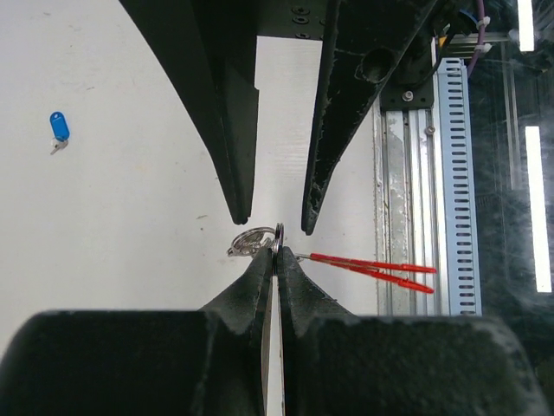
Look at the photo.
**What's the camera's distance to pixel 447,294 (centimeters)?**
42.5

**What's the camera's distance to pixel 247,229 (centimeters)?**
45.7

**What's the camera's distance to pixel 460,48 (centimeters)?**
46.2

